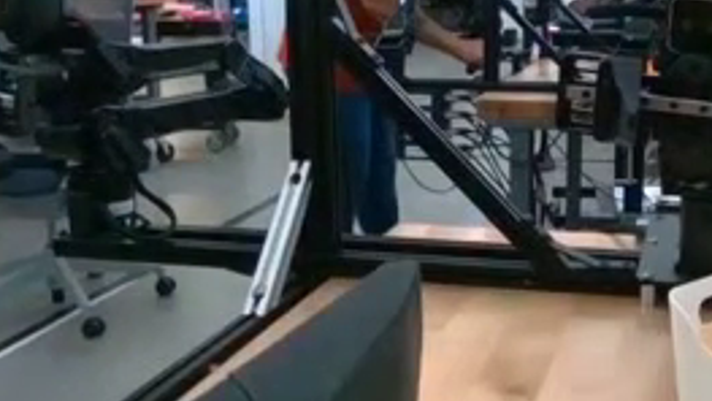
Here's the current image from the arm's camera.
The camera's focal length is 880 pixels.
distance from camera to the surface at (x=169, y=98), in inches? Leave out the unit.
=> 41.7
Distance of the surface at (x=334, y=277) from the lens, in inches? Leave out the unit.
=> 34.0
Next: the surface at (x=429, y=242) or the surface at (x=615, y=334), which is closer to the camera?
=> surface at (x=615, y=334)
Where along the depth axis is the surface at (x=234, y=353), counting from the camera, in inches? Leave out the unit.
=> 28.1
